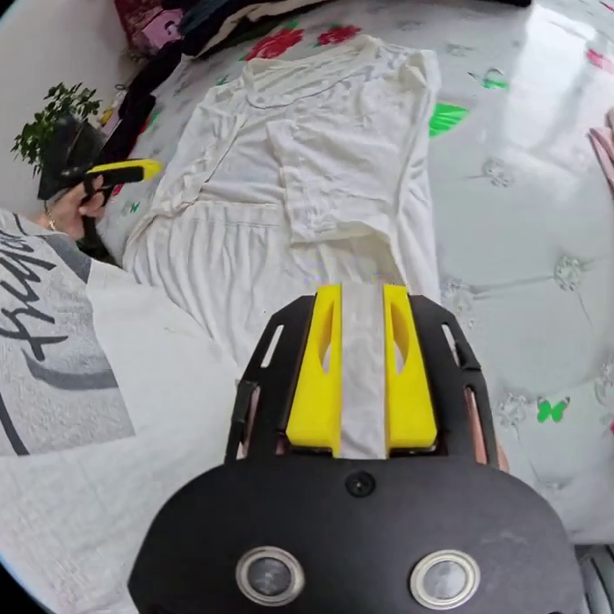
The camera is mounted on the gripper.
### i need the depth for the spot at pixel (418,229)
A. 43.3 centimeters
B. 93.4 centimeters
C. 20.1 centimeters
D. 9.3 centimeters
C

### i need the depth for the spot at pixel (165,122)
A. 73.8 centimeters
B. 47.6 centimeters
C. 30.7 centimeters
B

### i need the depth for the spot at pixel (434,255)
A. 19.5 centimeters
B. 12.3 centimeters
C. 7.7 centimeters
A

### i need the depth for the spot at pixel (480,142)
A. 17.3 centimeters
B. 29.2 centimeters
A

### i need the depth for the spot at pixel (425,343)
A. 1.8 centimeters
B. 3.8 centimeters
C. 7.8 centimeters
C

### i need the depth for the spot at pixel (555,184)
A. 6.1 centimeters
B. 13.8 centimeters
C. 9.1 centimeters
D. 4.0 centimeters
B

